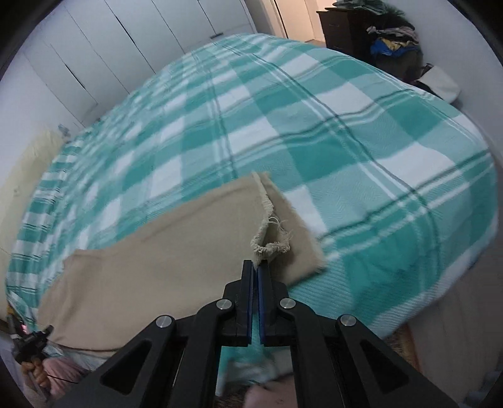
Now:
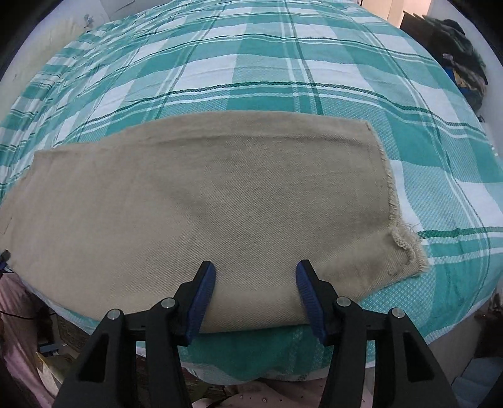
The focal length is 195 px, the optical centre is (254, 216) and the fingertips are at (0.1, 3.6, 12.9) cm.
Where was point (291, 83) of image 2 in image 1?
[217, 167]
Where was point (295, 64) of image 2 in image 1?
[220, 144]
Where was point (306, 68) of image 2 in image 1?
[227, 144]
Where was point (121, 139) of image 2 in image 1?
[127, 243]
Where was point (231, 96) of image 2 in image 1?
[183, 194]
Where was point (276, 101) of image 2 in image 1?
[209, 186]
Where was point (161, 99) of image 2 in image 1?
[144, 209]
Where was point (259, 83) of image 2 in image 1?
[197, 177]
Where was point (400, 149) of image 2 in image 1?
[305, 175]
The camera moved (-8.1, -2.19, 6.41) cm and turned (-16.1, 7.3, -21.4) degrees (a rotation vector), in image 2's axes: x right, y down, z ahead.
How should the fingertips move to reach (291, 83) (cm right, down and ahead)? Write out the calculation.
Match in image 1: (217, 167)
Lens distortion: too large to triangulate
Depth ≈ 17.0 cm
Right of the camera ≈ 4.0 cm
Down from the camera ≈ -14.1 cm
From the fingertips = (right, down, depth) - fingertips = (4.0, -14.1, 17.0) - (0.1, 3.6, 12.9) = (3.9, -17.7, 4.1) cm
Between the fingers? no
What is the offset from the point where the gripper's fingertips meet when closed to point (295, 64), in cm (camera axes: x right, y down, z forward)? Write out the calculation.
Match in image 1: (220, 144)
Lens distortion: too large to triangulate
Depth ≈ 18.4 cm
Right of the camera ≈ 5.0 cm
Down from the camera ≈ -18.9 cm
From the fingertips = (right, down, depth) - fingertips = (5.0, -18.9, 18.4) - (0.1, 3.6, 12.9) = (4.9, -22.5, 5.5) cm
Between the fingers? no
